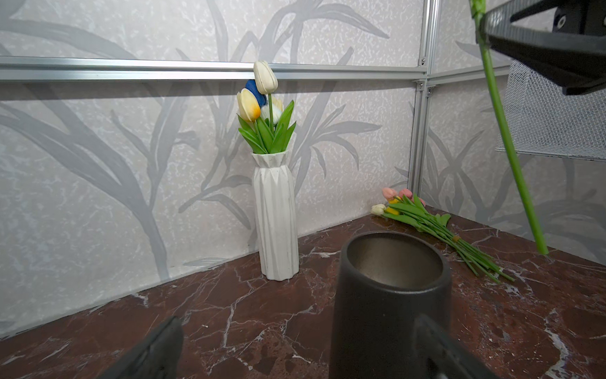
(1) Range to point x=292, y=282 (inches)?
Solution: 18.3
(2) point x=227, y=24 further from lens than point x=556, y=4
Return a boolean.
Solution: True
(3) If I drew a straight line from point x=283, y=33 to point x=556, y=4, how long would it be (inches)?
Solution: 19.0
